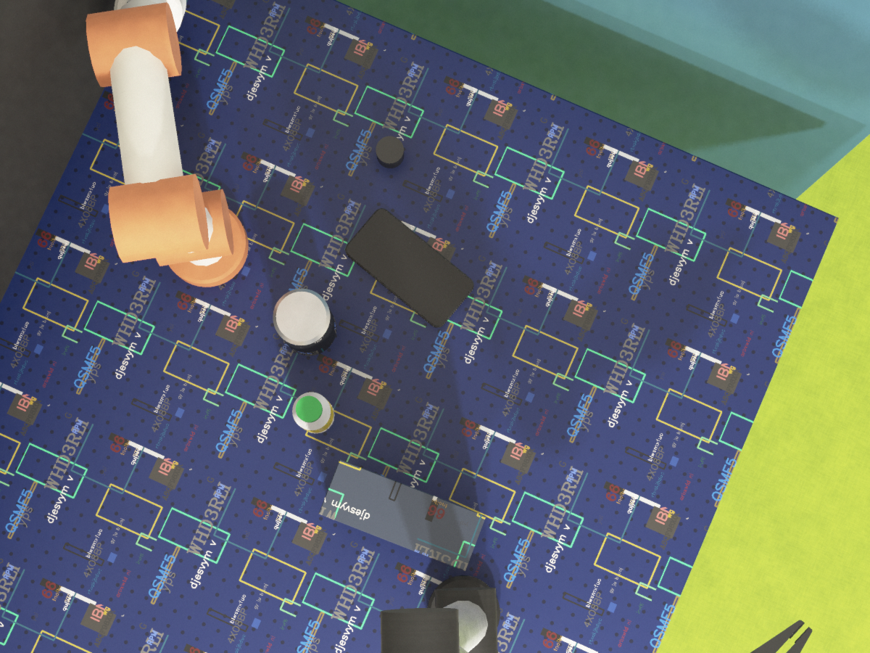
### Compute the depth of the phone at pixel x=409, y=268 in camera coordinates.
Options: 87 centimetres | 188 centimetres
188 centimetres

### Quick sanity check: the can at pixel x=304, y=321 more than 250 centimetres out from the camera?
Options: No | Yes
No

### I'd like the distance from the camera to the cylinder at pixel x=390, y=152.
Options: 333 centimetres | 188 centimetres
188 centimetres

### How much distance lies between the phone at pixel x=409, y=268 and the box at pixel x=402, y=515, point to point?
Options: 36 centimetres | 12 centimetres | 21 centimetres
36 centimetres

